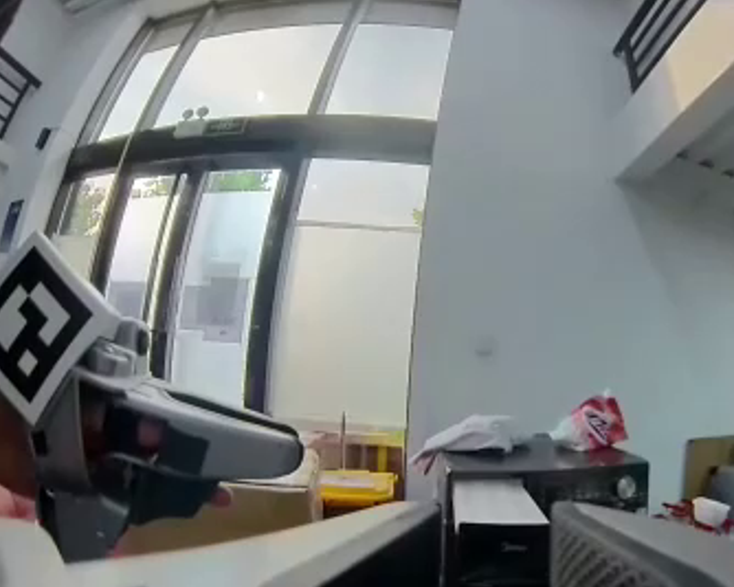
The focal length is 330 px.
[INFO] point (328, 179) depth value (metres): 2.4
[INFO] depth offset point (223, 236) relative to point (207, 405) (metres): 2.2
[INFO] straight-line distance point (519, 170) to point (390, 205) (metres): 0.9
[INFO] d(point (328, 179), point (717, 260)) (metres): 2.9
[INFO] depth reading for point (390, 205) (metres): 2.3
[INFO] depth reading for point (730, 130) (metres): 1.1
